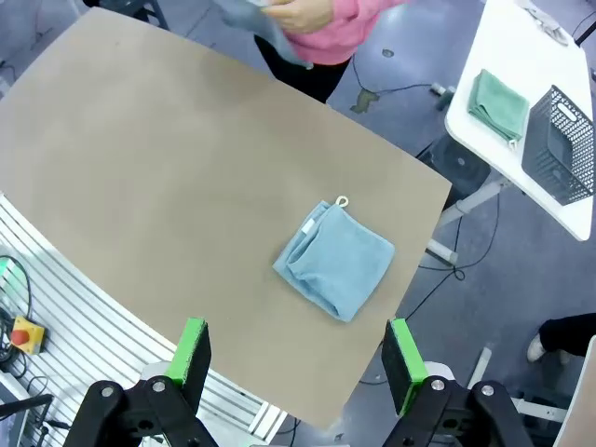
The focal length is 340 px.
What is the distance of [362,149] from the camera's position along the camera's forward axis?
719 millimetres

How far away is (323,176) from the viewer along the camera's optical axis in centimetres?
68.9

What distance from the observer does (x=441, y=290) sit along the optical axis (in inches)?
62.86

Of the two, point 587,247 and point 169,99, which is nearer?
point 169,99

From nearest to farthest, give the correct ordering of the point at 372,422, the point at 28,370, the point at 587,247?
the point at 28,370, the point at 372,422, the point at 587,247

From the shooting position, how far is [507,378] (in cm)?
149.6

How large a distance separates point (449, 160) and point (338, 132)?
30.93 inches

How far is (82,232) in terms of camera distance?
23.51 inches

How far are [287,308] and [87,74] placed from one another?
2.561 ft

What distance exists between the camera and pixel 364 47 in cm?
194.3

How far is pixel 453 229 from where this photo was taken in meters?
1.684

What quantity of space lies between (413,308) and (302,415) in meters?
1.141

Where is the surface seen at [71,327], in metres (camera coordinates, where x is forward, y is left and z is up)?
(0.666, 0.556, -0.235)

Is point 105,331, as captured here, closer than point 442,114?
Yes

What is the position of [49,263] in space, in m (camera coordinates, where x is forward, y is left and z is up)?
(0.696, 0.641, -0.083)

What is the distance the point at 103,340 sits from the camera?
671 mm

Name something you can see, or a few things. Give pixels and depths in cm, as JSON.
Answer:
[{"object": "folded towel", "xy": [335, 270], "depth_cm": 61.1}]

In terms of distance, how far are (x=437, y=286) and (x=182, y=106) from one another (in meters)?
1.435
